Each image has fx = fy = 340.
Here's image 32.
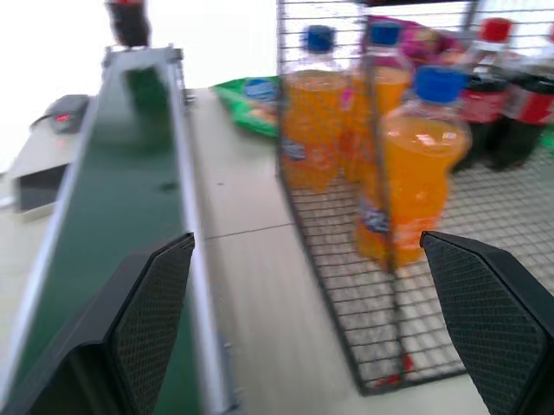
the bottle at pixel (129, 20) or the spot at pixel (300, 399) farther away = bottle at pixel (129, 20)
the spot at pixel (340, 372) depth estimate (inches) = 8.9
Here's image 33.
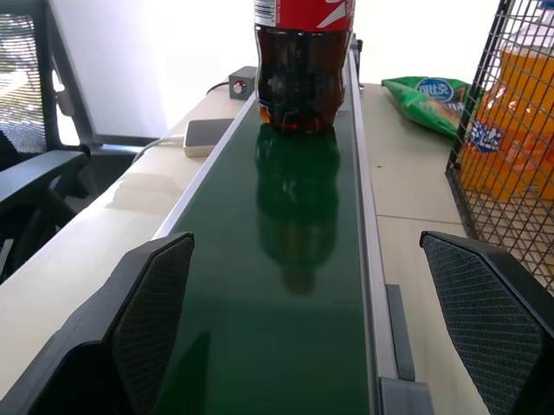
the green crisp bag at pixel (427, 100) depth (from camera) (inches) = 16.3
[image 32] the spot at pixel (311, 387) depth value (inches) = 8.5
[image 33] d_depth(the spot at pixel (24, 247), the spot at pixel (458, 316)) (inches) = 20.5
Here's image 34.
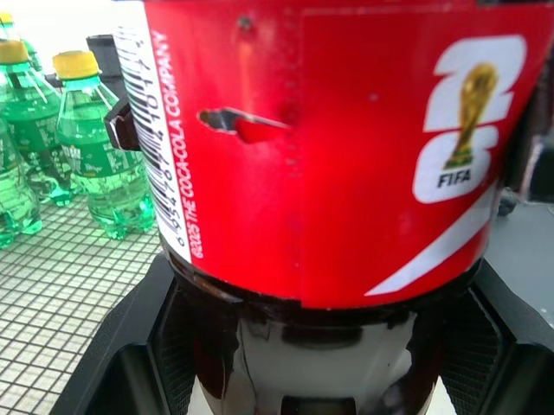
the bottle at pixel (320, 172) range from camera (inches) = 1.8
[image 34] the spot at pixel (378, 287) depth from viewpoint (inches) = 2.3
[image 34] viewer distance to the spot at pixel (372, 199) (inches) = 1.9
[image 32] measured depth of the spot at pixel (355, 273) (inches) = 11.5
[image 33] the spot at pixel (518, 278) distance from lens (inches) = 2.7
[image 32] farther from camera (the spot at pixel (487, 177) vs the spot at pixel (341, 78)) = spot at pixel (487, 177)
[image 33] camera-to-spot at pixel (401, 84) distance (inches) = 20.6
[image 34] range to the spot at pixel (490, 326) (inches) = 2.4
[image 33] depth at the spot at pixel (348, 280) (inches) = 4.9
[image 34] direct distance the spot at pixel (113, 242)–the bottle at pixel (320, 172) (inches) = 12.6
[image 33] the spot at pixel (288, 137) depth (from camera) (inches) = 9.0
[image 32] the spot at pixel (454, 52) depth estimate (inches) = 15.3
